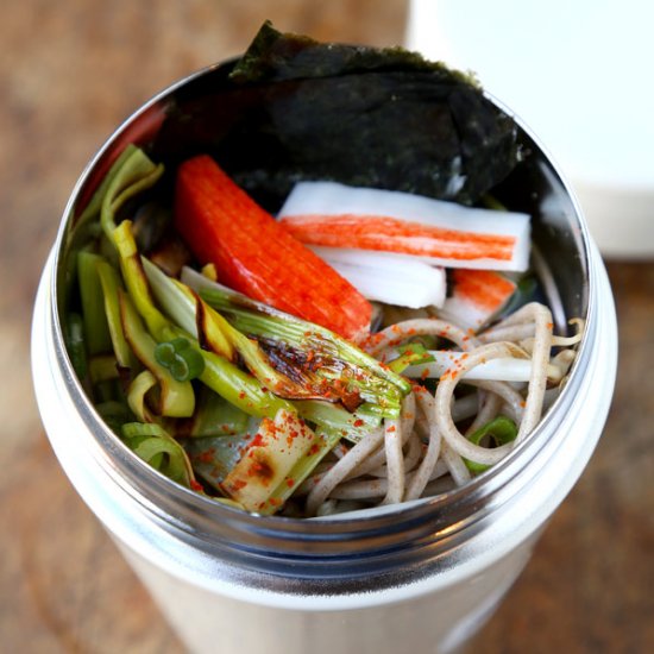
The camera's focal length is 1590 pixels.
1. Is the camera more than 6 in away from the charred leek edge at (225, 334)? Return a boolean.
true
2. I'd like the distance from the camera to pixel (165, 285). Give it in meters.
Roughly 0.234 m.
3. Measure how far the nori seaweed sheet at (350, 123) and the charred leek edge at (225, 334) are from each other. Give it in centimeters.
I'd say 4.3 cm.
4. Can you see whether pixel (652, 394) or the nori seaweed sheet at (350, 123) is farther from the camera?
Pixel (652, 394) is the farther one.
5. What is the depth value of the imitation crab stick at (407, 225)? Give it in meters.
Roughly 0.246 m from the viewpoint.
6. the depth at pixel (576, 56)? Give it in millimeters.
Somewhere near 320 mm.
